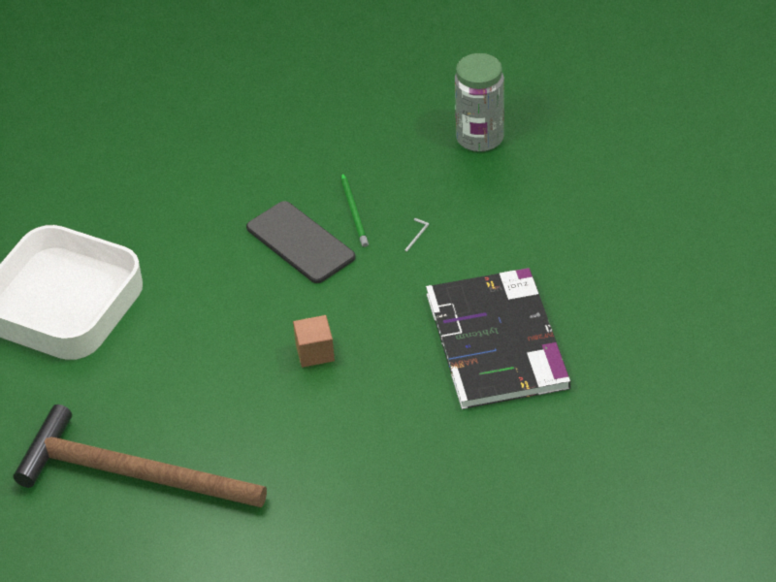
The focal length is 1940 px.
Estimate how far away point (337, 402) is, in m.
2.368
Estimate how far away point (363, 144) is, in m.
2.692
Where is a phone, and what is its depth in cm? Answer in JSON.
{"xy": [301, 242], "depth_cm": 255.2}
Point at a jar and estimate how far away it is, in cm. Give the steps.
Position in the image: (479, 102)
Edges: (479, 53), (479, 150)
Apparent size = 150 - 53 = 97 px
True size ≈ 13.6 cm
Distance from the camera = focal length * true size / apparent size = 1940 * 13.6 / 97 = 272.0 cm
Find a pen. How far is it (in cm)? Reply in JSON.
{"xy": [354, 211], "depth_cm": 258.6}
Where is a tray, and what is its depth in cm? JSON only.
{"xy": [65, 291], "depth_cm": 251.5}
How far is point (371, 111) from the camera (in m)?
2.740
